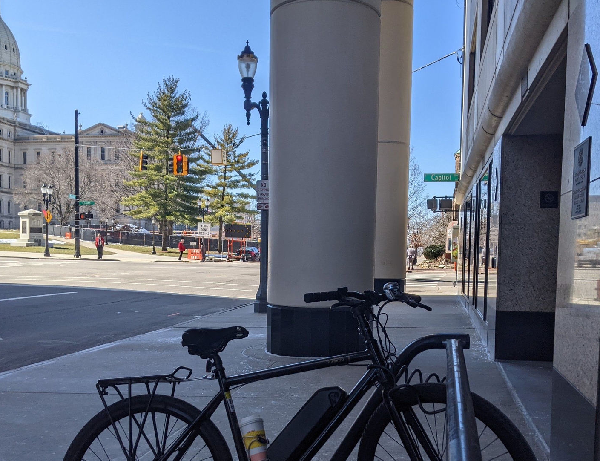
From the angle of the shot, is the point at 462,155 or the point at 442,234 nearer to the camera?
the point at 462,155

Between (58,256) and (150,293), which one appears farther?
(58,256)

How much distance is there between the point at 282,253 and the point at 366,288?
1.12 m

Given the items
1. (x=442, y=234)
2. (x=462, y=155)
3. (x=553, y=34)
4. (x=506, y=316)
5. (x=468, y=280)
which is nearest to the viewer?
(x=553, y=34)

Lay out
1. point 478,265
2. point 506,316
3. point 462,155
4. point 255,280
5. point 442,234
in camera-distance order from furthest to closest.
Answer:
1. point 442,234
2. point 255,280
3. point 462,155
4. point 478,265
5. point 506,316

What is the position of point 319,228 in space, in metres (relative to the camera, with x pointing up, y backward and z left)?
(0.03, -6.94, -0.24)

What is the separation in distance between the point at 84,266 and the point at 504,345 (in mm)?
26870

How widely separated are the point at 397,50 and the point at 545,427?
1195cm

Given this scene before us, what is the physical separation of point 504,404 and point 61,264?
29.8 m

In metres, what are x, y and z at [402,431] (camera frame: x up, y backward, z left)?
(-0.86, -2.46, -0.44)

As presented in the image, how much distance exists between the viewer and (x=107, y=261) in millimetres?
37285

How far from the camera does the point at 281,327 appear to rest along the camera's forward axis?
7141 millimetres

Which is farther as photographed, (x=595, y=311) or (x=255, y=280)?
(x=255, y=280)

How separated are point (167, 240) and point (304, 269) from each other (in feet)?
168

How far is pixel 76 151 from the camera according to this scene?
40.9 m

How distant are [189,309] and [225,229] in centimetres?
4136

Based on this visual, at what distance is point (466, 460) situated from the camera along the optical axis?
1307mm

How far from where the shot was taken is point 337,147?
6970 mm

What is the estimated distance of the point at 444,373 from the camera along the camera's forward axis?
581 cm

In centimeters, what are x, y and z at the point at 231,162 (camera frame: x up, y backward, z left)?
(724, -6216, 740)

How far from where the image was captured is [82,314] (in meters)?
12.1

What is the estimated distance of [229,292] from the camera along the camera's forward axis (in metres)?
18.0

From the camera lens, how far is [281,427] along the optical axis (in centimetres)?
447
